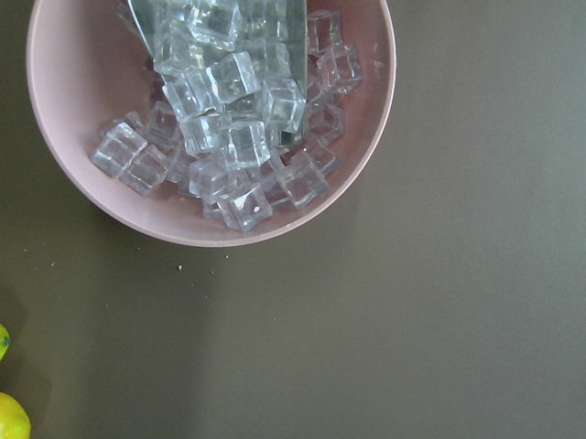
Of the surface at (282, 300) and the surface at (126, 34), the camera is closer to the surface at (126, 34).
From the lens, the surface at (435, 262) is about 33.3cm away.
From the viewpoint of this photo, the surface at (445, 165) is 33.0cm away.
The depth of the surface at (214, 279) is 33.1cm.
The surface at (435, 262) and the surface at (292, 243) sit about 11.3cm from each other.
From where the picture was taken, the surface at (292, 243) is about 33.1cm away.
The actual distance between the surface at (214, 279) and the surface at (282, 300) is close to 5.6cm.
The surface at (461, 145) sits 32.9cm from the camera.
